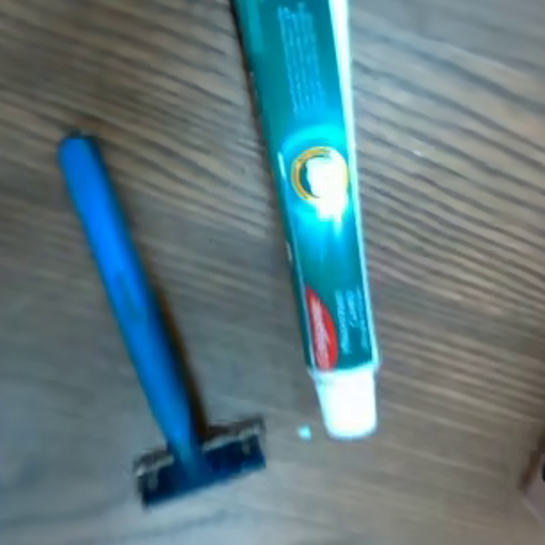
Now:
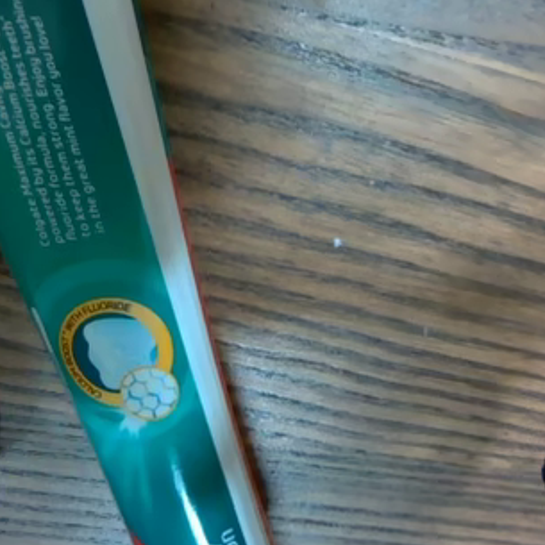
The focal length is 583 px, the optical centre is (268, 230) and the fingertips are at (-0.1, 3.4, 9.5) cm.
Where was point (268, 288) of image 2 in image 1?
[380, 175]
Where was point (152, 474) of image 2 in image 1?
[327, 241]
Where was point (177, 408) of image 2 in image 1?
[344, 210]
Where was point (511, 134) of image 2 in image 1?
[512, 105]
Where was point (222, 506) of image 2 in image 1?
[357, 269]
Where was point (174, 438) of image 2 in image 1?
[342, 224]
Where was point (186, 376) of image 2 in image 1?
[350, 194]
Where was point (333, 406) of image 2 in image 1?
[405, 254]
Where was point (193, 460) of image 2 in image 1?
[348, 239]
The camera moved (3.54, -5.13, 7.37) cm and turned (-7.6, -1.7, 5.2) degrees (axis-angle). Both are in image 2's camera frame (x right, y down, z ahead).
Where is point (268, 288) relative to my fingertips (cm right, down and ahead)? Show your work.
Match in image 1: (380, 175)
Lens distortion: small
With the camera's turn undone = (380, 175) rotated by (7.6, 1.7, -5.2) degrees = (392, 84)
Parallax in y = 84 - 288 = -204 px
Pixels from centre = 84 - 230 = -146 px
Depth = (focal length × move down - pixels from centre × move ahead) / parallax = (583 × (-5.13) - (-146) × 7.37) / (-204) = (-2990.79 - (-1076.02)) / (-204) = -1914.77 / (-204) = 9.4 cm
Right of the camera = (x - centre x) × depth / focal length = (268 - 268) × 9.4 / 583 = 0.0 cm
Down from the camera = (y - centre y) × depth / focal length = (288 - 230) × 9.4 / 583 = 0.9 cm
From the fingertips = (right, down, depth) - fingertips = (0.0, 0.9, 9.4) - (-0.1, 3.4, 9.5) = (0.1, -2.5, -0.1) cm
If I closed now, would that point be between the fingertips? no
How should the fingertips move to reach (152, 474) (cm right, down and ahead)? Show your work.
Match in image 1: (327, 241)
Lens distortion: small
With the camera's turn undone = (327, 241) rotated by (7.6, 1.7, -5.2) degrees = (342, 157)
Parallax in y = 157 - 474 = -317 px
Pixels from centre = 157 - 230 = -73 px
Depth = (focal length × move down - pixels from centre × move ahead) / parallax = (583 × (-5.13) - (-73) × 7.37) / (-317) = (-2990.79 - (-538.01)) / (-317) = -2452.78 / (-317) = 7.7 cm
Right of the camera = (x - centre x) × depth / focal length = (152 - 268) × 7.7 / 583 = -1.5 cm
Down from the camera = (y - centre y) × depth / focal length = (474 - 230) × 7.7 / 583 = 3.2 cm
From the fingertips = (right, down, depth) - fingertips = (-1.5, 3.2, 7.7) - (-0.1, 3.4, 9.5) = (-1.4, -0.2, -1.8) cm
If I closed now, would that point be between the fingertips? yes
